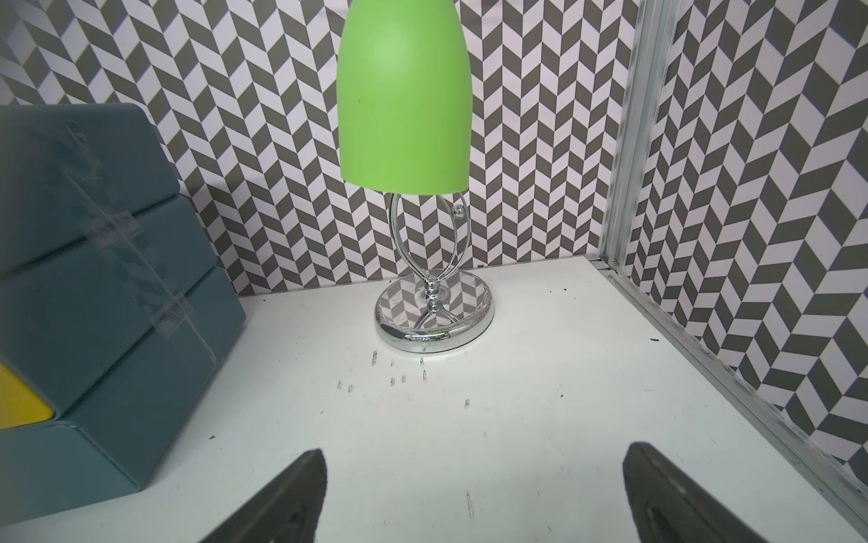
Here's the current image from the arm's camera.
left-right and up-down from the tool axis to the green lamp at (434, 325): 0.021 meters left and 0.105 meters down
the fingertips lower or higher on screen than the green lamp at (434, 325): lower
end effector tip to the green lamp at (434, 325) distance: 0.245 meters
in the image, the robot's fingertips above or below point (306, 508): above
